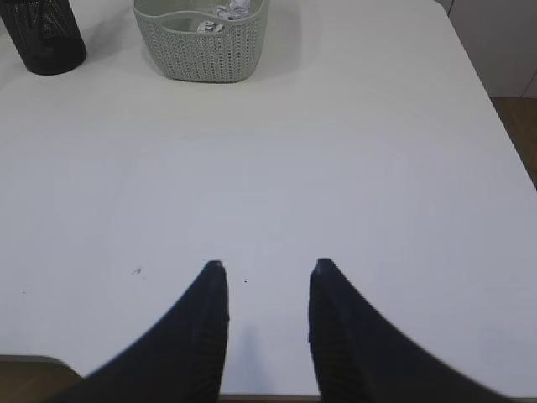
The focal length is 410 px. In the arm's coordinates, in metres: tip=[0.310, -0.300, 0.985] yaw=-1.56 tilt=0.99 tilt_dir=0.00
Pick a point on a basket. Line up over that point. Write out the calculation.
Basket: at (202, 46)
Going straight down, the gripper lands at: (256, 380)
Offset right in the image ≈ -0.060 m
Offset up in the image ≈ 0.344 m
Image right, in the arm's axes = (cos(yaw), sin(yaw)) = (cos(-1.56), sin(-1.56)) = (0.011, -1.000)
Image up, in the arm's axes = (-sin(yaw), cos(yaw)) = (1.000, 0.011)
Move = offset right * image right + offset up * image up = -0.060 * (0.011, -1.000) + 0.344 * (1.000, 0.011) = (0.343, 0.064) m
Goal = tip + move = (0.310, -0.300) + (0.343, 0.064) = (0.653, -0.236) m
Distance to move = sqrt(0.343^2 + 0.064^2) = 0.349 m
Lined up to begin with (within 0.02 m)? 0.349 >= 0.02, so no
